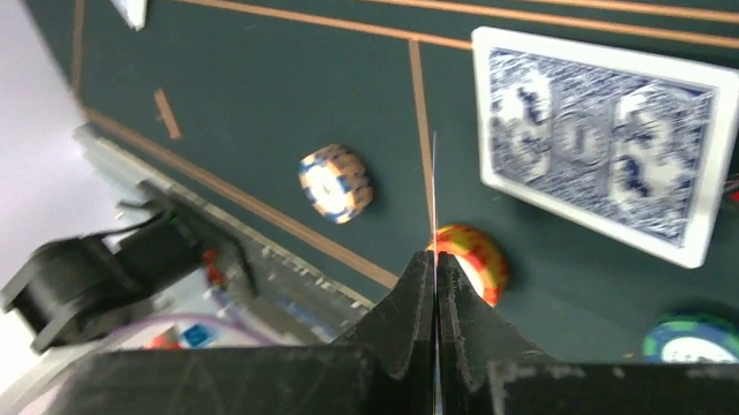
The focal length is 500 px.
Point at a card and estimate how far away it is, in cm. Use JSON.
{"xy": [610, 120], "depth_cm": 15.3}
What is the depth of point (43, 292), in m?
0.406
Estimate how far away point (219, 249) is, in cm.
47.3
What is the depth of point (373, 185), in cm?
26.4
